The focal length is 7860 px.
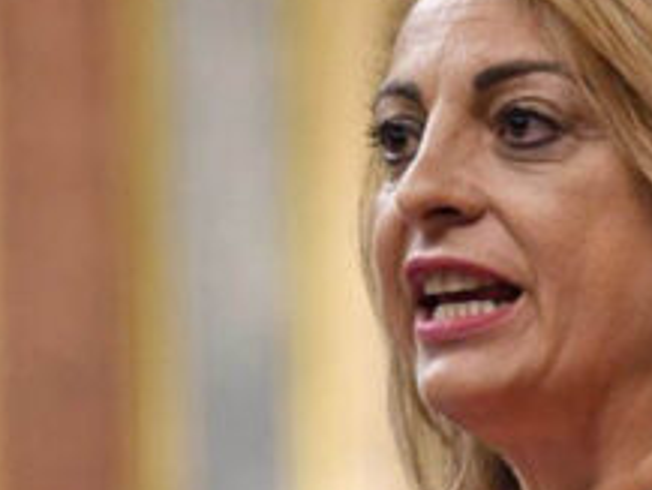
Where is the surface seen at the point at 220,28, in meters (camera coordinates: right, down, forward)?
(-0.21, -0.43, 15.76)

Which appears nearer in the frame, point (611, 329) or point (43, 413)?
point (611, 329)

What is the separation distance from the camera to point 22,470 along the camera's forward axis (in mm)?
15381

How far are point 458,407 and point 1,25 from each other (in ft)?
36.0

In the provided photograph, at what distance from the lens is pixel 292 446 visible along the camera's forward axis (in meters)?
15.5

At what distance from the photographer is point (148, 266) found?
15598 mm

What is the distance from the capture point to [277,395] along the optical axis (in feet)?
51.1

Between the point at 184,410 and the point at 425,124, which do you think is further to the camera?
the point at 184,410

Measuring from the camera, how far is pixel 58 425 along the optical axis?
15.5 metres

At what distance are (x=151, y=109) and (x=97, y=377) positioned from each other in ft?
1.88

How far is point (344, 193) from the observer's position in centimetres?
1560

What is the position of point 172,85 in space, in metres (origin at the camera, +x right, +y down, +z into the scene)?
(-0.31, -0.32, 15.73)

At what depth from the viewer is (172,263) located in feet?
51.2

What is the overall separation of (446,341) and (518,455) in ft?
0.47

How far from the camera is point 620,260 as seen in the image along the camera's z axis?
4.58m

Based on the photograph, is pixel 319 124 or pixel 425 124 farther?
pixel 319 124

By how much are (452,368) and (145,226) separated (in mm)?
10987

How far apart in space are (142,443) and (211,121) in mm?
689

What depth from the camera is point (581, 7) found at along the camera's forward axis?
4.51 metres

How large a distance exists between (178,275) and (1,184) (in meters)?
0.40

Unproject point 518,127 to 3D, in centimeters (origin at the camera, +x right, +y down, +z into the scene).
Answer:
(11, -7, 460)
